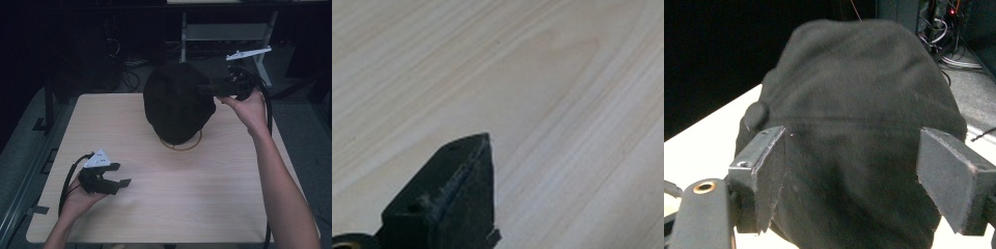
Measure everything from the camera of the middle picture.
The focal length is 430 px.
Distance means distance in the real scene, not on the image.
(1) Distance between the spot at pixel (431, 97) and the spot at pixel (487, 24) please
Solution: 50 mm
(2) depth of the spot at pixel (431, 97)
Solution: 200 mm
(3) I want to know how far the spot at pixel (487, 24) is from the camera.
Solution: 221 mm
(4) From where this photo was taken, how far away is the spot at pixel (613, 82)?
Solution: 193 mm
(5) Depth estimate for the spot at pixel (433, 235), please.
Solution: 71 mm
